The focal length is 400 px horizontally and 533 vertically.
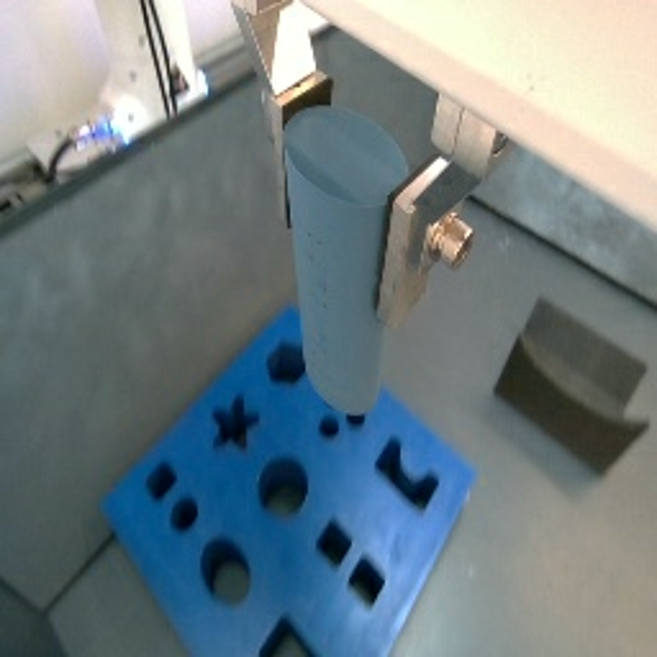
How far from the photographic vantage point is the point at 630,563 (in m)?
0.361

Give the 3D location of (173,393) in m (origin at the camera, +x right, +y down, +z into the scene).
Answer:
(-0.147, 0.047, 0.399)

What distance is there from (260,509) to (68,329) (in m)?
0.205

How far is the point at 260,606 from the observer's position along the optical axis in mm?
296

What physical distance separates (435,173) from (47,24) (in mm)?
891

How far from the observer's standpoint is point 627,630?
335 millimetres

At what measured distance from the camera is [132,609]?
33.9 centimetres

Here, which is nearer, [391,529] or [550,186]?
[391,529]

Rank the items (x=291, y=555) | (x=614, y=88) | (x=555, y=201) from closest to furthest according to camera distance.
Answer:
(x=614, y=88), (x=291, y=555), (x=555, y=201)

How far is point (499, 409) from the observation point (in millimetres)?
439

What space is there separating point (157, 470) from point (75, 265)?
0.155 metres

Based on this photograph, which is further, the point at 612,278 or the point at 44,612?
the point at 612,278

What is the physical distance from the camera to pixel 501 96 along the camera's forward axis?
0.069m

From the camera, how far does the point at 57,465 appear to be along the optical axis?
1.121 feet

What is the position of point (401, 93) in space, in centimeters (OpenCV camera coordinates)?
(11.9, -26.3, 58.9)

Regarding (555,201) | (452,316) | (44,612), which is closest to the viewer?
(44,612)

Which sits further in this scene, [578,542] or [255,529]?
[578,542]

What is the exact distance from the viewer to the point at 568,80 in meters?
0.064

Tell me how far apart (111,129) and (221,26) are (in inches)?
17.73

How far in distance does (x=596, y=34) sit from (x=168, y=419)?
39.9cm

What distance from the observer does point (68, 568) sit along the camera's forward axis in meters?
0.343

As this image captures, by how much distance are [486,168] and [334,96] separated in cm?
46.9

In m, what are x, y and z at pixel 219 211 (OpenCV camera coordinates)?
(-0.109, -0.096, 0.431)
